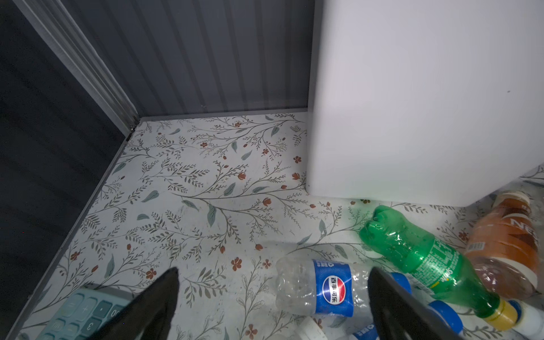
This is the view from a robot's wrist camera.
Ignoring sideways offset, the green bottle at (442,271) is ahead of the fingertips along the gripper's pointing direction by 3 inches.
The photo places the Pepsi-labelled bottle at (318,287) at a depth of 8 inches.
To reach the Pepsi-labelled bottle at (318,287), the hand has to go right.
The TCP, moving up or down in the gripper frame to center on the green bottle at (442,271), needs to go 4 inches down.
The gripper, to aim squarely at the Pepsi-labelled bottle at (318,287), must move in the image down.
